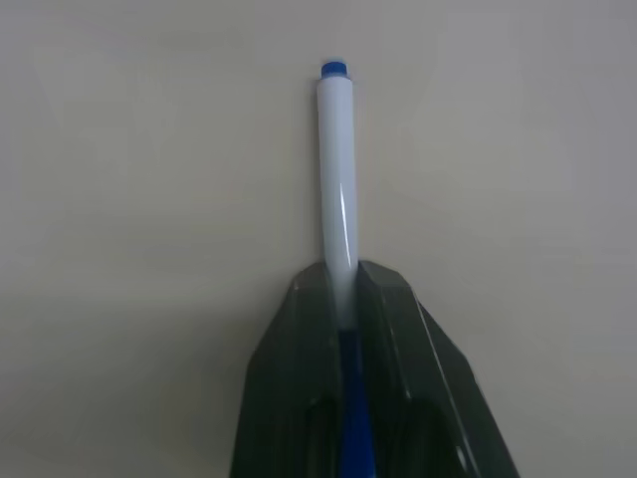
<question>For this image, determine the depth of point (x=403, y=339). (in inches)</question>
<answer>Approximately 2.5in</answer>
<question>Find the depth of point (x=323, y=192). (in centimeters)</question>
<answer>Approximately 9.5cm</answer>
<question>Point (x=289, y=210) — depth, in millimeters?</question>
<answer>Approximately 103mm</answer>
